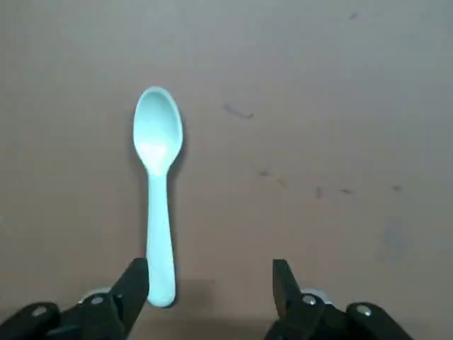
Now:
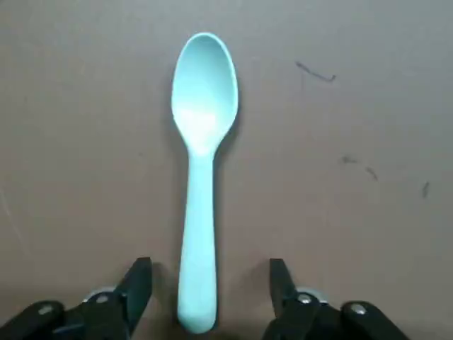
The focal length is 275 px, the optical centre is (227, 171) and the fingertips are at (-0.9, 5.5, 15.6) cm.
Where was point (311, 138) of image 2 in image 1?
[237, 159]
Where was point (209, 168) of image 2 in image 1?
[163, 184]
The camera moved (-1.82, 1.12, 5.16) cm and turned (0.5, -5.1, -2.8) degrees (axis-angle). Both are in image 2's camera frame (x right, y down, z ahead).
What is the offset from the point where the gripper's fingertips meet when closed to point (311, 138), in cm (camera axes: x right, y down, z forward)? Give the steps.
Same point in image 1: (237, 159)
Lens distortion: small
With the camera's turn undone = (237, 159) rotated by (-0.5, 5.1, 2.8) degrees = (262, 162)
Parallax in x = 262 − 311 = -49 px
Pixels from centre = 262 − 227 = 35 px
Depth = (focal length × move right − pixels from centre × move ahead) / parallax = (275 × (-1.82) − 35 × 5.16) / (-49) = (-500.5 − 180.6) / (-49) = -681.1 / (-49) = 13.9 cm
Right of the camera = (x − centre x) × depth / focal length = (311 − 227) × 13.9 / 275 = 4.2 cm
Down from the camera = (y − centre y) × depth / focal length = (138 − 171) × 13.9 / 275 = -1.7 cm
From the fingertips = (right, down, depth) − fingertips = (4.2, -1.7, 13.9) − (-0.9, 5.5, 15.6) = (5.1, -7.2, -1.7) cm
Would closing now pinch that exact spot? no
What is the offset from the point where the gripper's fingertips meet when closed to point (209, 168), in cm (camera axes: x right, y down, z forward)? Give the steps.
Same point in image 1: (163, 184)
Lens distortion: small
With the camera's turn undone = (163, 184) rotated by (-0.5, 5.1, 2.8) degrees = (188, 184)
Parallax in x = 188 − 209 = -21 px
Pixels from centre = 188 − 227 = -39 px
Depth = (focal length × move right − pixels from centre × move ahead) / parallax = (275 × (-1.82) − (-39) × 5.16) / (-21) = (-500.5 − (-201.24)) / (-21) = -299.26 / (-21) = 14.3 cm
Right of the camera = (x − centre x) × depth / focal length = (209 − 227) × 14.3 / 275 = -0.9 cm
Down from the camera = (y − centre y) × depth / focal length = (168 − 171) × 14.3 / 275 = -0.2 cm
From the fingertips = (right, down, depth) − fingertips = (-0.9, -0.2, 14.3) − (-0.9, 5.5, 15.6) = (0.0, -5.7, -1.3) cm
Would closing now pinch that exact spot? no
